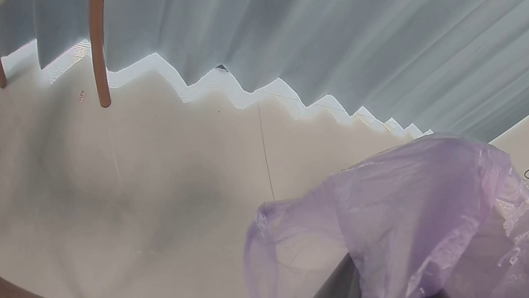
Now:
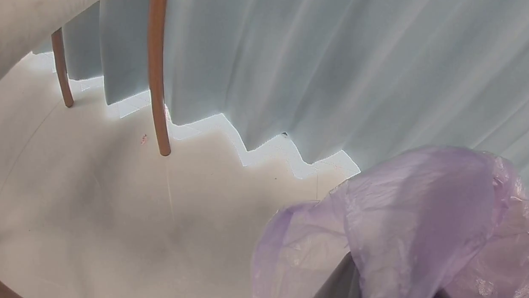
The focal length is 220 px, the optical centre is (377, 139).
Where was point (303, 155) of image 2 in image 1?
[242, 84]
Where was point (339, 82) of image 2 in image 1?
[276, 8]
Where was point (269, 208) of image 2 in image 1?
[217, 140]
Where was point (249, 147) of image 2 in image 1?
[188, 82]
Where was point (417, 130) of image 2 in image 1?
[351, 52]
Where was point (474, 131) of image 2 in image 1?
[402, 55]
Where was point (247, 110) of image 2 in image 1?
[185, 44]
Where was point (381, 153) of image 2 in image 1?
[317, 78]
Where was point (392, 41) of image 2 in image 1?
out of view
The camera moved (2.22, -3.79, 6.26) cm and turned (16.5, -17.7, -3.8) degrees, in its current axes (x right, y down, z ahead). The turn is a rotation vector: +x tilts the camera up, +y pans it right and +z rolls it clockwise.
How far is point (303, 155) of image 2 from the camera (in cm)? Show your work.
Same point in image 1: (242, 84)
Lens distortion: too large to triangulate
Depth by eye ≈ 59.3 cm
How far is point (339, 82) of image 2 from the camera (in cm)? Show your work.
Same point in image 1: (276, 8)
Lens distortion: too large to triangulate
Depth by eye ≈ 46.7 cm
